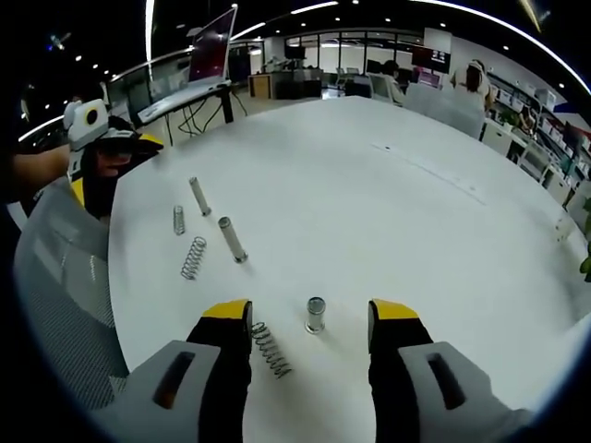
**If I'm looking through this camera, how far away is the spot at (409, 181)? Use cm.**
30.5 centimeters

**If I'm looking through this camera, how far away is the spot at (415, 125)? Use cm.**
58.0 centimeters

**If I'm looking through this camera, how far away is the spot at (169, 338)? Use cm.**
13.3 centimeters

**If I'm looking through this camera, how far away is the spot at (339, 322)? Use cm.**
15.3 centimeters

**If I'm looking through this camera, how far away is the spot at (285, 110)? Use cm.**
65.1 centimeters

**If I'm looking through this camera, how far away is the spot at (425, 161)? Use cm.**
36.2 centimeters

